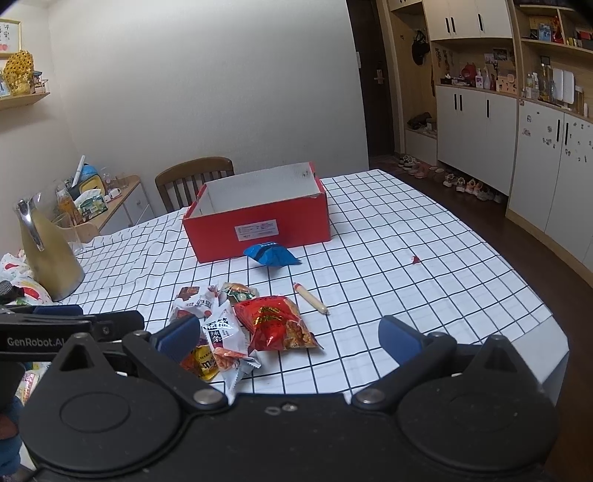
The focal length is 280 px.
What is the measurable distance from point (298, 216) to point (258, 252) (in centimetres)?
9.9

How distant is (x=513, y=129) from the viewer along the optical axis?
132.2cm

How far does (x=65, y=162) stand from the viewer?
1.002 meters

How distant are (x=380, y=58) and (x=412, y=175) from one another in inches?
55.88

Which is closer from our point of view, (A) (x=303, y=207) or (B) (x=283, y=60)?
(A) (x=303, y=207)

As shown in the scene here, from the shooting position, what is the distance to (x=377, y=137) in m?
2.938

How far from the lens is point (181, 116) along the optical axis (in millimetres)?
1166

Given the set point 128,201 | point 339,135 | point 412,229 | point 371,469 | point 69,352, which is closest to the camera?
point 371,469

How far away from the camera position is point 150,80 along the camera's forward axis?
3.359 feet

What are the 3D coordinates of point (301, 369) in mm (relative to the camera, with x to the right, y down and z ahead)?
(13, 143, 317)

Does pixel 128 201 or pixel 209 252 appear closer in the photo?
pixel 209 252

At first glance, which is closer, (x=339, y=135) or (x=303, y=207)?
(x=303, y=207)

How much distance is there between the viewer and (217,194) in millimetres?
671

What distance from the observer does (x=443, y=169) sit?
2.344 m

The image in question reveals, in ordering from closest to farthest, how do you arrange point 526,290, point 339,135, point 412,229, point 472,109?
1. point 526,290
2. point 412,229
3. point 339,135
4. point 472,109

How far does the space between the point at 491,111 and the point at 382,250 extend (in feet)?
6.469

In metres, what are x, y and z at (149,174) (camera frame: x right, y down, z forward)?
(-0.743, -0.410, 1.277)

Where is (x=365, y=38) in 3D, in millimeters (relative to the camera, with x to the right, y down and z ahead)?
(815, -2356, 2281)

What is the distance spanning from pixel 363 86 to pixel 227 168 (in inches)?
89.90

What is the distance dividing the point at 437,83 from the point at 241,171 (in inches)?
81.13

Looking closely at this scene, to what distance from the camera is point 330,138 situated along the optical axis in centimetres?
138.0

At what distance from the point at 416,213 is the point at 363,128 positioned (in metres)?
1.009

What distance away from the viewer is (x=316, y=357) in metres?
0.328
